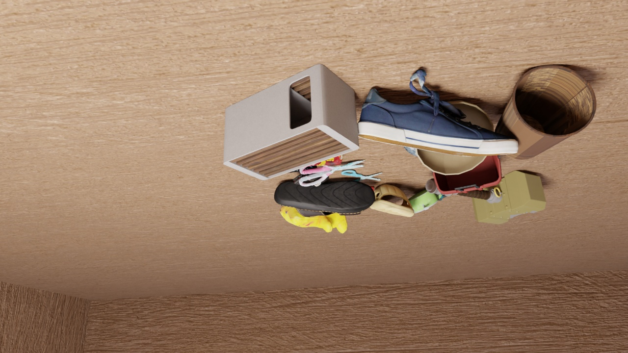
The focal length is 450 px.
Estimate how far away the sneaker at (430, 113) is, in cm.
81.3
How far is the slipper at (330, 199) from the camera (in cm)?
120.3
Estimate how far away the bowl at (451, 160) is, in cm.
89.5
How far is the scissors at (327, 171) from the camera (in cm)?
111.5
